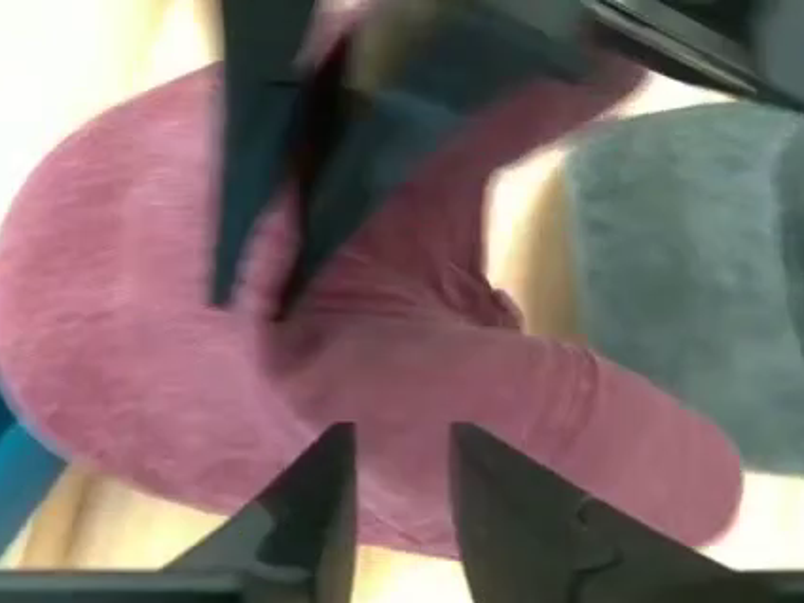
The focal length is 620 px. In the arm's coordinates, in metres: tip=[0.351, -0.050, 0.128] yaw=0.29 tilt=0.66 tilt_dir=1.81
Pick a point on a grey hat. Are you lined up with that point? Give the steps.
Grey hat: pixel (759, 220)
Going straight down, the gripper lands at: (390, 475)
Error right in the image ≈ 0.152 m
Error up in the image ≈ 0.105 m
Image right, in the arm's axes = (cos(yaw), sin(yaw)) = (cos(0.29), sin(0.29)) = (0.958, 0.286)
Image up, in the arm's axes = (-sin(yaw), cos(yaw)) = (-0.286, 0.958)
Move = error right × image right + error up × image up = 0.152 × (0.958, 0.286) + 0.105 × (-0.286, 0.958) = (0.116, 0.144) m
Target = tip + move = (0.351, -0.050) + (0.116, 0.144) = (0.467, 0.094) m
Distance to move = √(0.116² + 0.144²) = 0.185 m
Lined up (within 0.02 m)? 0.185 ≥ 0.02, so no
